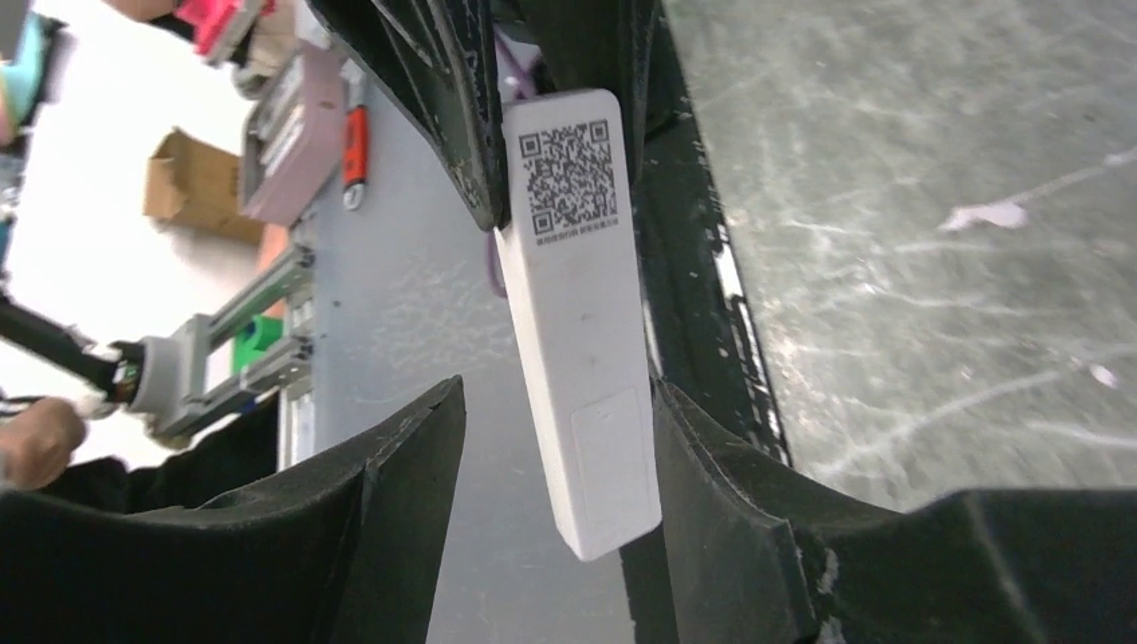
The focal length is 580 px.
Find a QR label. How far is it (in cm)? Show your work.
Pixel: (566, 153)
Edge pixels: (562, 127), (580, 233)
Apparent span = √((580 − 562)² + (233 − 127)²) = 108 px
Actual span ≈ 2.7 cm
Distance = focal length × actual span / apparent span = 580 × 2.7 / 108 = 14.5 cm
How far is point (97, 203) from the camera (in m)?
2.145
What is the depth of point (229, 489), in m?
0.847
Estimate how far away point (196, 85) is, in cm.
241.8
